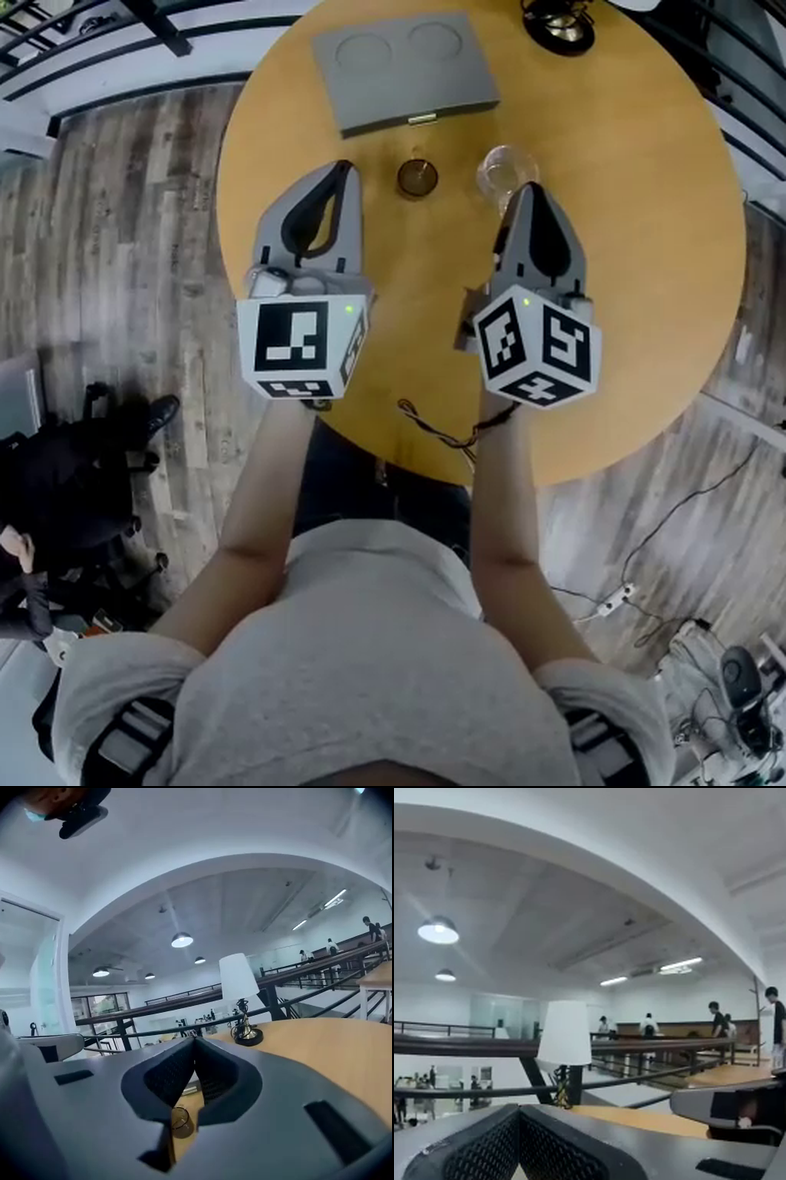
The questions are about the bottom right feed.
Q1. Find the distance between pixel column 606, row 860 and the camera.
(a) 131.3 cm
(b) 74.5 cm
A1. a

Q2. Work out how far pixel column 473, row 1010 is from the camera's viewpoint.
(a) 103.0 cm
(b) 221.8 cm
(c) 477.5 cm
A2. c

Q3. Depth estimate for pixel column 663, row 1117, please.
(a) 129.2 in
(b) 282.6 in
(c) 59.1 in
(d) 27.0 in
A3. d

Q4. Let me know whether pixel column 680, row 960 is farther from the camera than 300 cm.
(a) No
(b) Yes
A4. b

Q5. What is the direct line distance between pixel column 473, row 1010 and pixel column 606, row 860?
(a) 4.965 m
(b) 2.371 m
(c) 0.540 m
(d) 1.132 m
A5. a

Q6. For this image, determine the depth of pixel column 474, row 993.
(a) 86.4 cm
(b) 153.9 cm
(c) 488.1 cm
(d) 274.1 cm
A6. c

